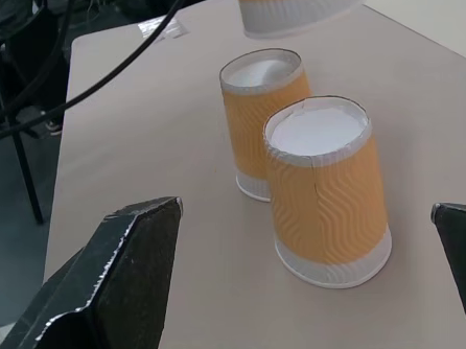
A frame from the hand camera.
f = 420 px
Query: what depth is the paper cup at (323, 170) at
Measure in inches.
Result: 7.3in
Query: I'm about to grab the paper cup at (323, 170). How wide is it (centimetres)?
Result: 5.7cm
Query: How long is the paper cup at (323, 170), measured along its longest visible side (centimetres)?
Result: 10.3cm
